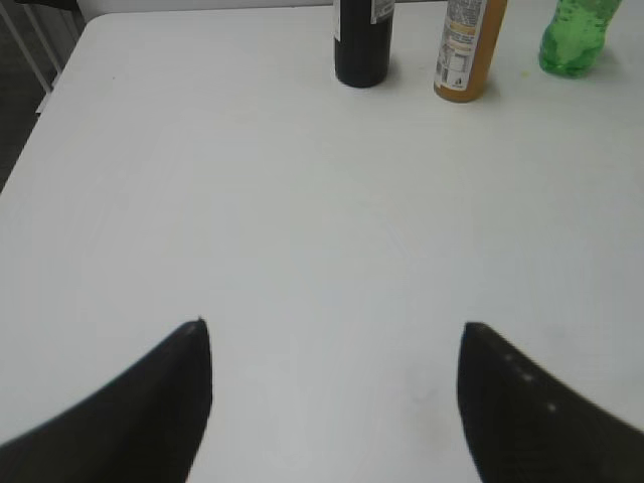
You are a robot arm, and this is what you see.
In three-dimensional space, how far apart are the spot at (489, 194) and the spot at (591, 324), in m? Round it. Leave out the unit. 0.13
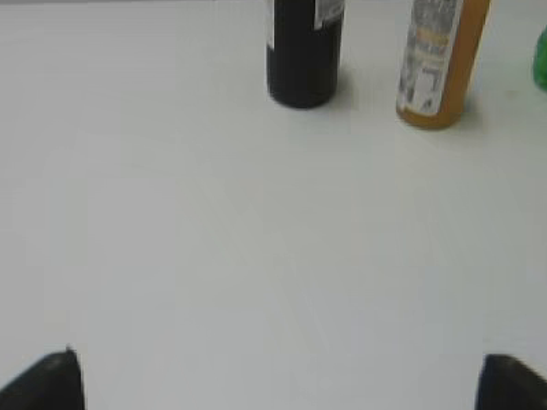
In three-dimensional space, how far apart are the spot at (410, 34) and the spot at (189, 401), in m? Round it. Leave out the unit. 0.30
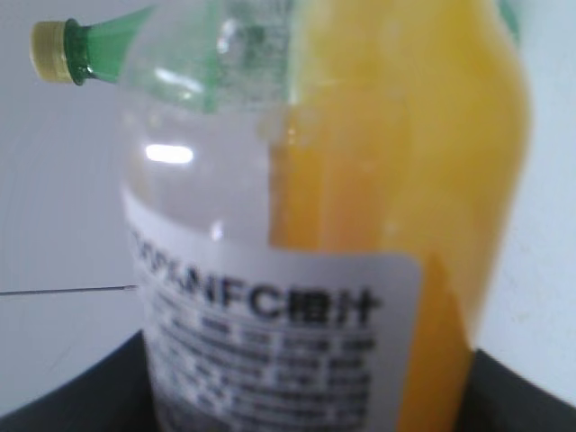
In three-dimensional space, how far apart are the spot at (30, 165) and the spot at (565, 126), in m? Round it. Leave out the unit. 0.36
